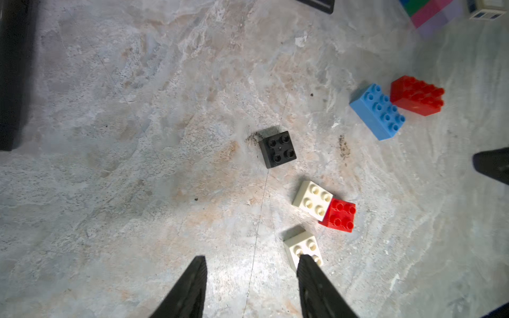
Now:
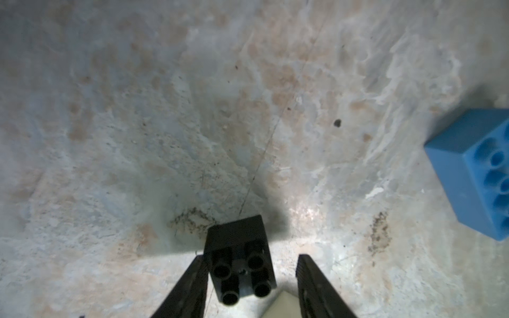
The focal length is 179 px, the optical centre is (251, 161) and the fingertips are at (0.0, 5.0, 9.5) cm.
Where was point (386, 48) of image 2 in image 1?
[323, 68]
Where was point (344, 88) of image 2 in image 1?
[311, 82]
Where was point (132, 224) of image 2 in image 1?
[228, 140]
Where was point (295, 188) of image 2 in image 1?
[299, 122]
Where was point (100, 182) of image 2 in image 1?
[216, 120]
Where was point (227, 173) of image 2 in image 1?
[270, 116]
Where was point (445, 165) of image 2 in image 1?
[358, 108]
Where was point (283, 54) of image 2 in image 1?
[287, 71]
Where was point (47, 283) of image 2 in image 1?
[182, 175]
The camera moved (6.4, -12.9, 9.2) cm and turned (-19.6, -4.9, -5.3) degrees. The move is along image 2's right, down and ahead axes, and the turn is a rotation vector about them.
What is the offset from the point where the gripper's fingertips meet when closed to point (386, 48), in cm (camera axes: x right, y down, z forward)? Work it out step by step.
Same point in image 1: (323, 68)
Lens distortion: small, but non-square pixels can throw off triangulation
Estimated depth ≈ 9.0 cm
Right of the camera ≈ 6.9 cm
Down from the camera ≈ -5.4 cm
From the fingertips = (right, down, depth) - fingertips = (6.9, -5.4, 9.0) - (0.0, 5.0, 9.5) = (6.9, -10.4, -0.5) cm
Between the fingers? no
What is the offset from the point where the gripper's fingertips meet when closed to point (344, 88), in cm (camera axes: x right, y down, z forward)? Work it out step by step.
Same point in image 1: (311, 82)
Lens distortion: small, but non-square pixels can throw off triangulation
Estimated depth ≈ 9.3 cm
Right of the camera ≈ 4.9 cm
Down from the camera ≈ -3.6 cm
From the fingertips = (right, down, depth) - fingertips = (4.9, -3.6, 9.3) - (0.0, 5.0, 9.5) = (4.9, -8.6, -0.2) cm
Between the fingers? no
